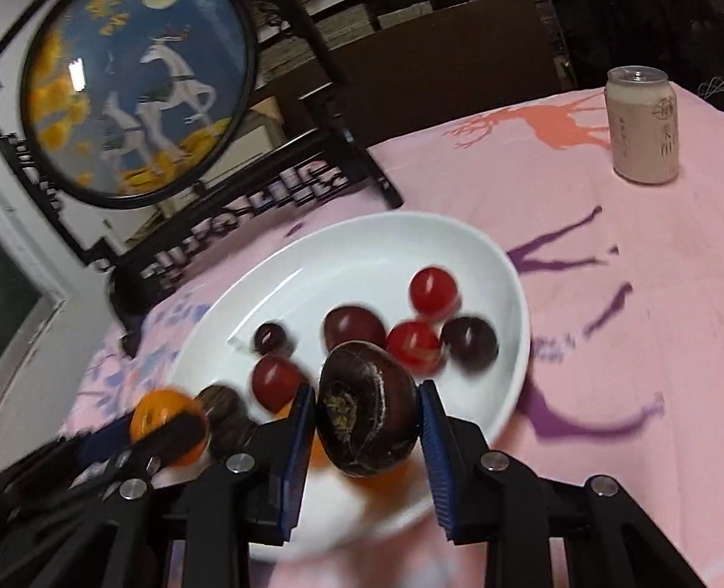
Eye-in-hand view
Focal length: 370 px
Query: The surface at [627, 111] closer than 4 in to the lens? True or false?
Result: false
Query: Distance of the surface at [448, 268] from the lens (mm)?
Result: around 247 mm
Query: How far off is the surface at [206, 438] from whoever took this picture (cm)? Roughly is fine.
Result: around 16 cm
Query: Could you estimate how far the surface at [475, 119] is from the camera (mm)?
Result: around 440 mm
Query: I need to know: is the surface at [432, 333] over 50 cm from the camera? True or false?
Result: false
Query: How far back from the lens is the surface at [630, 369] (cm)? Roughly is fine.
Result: around 15 cm
